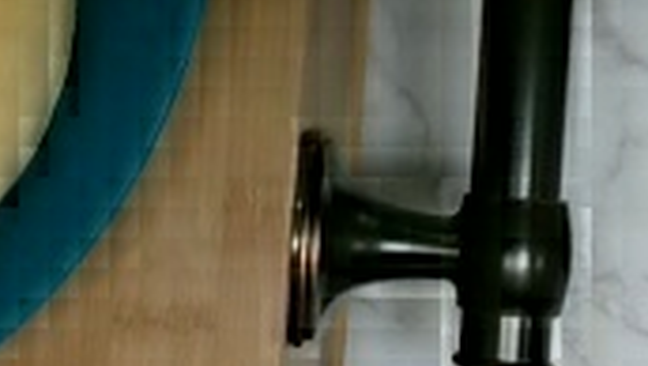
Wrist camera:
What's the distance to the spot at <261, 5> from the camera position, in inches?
9.5
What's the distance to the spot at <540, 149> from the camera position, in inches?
10.7
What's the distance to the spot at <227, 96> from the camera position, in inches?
9.5
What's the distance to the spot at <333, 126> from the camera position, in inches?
11.8
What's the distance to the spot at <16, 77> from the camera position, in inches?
8.2
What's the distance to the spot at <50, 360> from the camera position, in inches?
9.7
